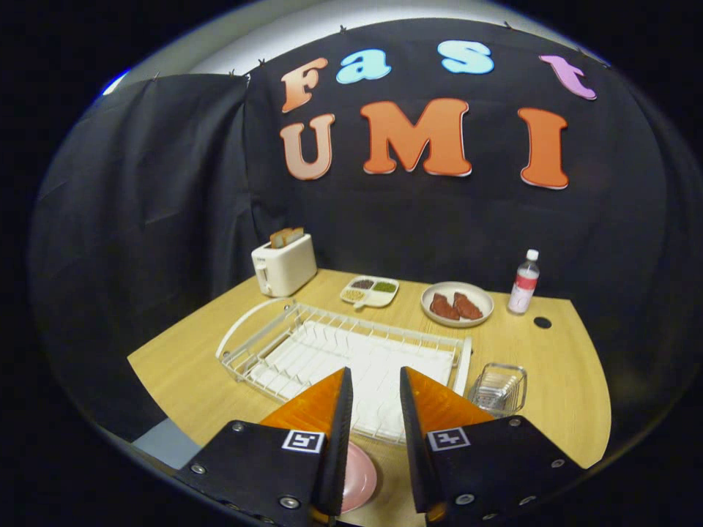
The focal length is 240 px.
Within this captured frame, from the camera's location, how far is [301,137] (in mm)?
833

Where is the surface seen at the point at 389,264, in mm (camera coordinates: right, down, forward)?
(134, 4, 851)

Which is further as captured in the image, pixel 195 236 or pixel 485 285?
pixel 195 236

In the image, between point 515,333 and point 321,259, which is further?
point 321,259

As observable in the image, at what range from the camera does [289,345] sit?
1.562ft

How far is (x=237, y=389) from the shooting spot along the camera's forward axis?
35.8 cm

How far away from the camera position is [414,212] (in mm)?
724

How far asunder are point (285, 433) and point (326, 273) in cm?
77.7

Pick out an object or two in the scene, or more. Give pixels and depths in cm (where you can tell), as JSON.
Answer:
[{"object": "wire basket", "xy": [499, 387]}, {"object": "dish rack", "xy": [277, 333], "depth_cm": 51.6}, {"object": "pink plate", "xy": [358, 479]}]

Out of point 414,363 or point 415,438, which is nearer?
point 415,438

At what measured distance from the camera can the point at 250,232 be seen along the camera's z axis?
1.07 meters

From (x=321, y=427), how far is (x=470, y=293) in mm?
625

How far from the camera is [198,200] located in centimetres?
87.6

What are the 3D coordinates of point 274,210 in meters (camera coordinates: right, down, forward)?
(-0.367, -0.287, 1.069)

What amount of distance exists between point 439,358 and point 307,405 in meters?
0.38

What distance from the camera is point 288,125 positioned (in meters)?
0.84

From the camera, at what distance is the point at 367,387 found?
0.35m

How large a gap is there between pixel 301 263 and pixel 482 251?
556 millimetres
